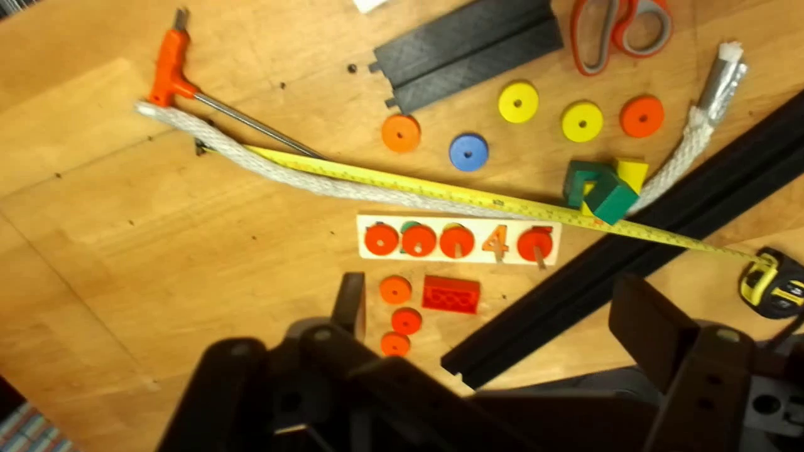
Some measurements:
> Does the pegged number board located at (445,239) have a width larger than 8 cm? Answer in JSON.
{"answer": false}
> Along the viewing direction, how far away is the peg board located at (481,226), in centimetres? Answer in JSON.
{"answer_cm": 48.5}
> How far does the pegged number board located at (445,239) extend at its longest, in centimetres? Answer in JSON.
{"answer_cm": 21.5}
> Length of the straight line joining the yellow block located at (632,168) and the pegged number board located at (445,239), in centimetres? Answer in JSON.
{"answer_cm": 19.2}
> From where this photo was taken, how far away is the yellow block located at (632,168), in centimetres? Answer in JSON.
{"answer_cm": 43.6}
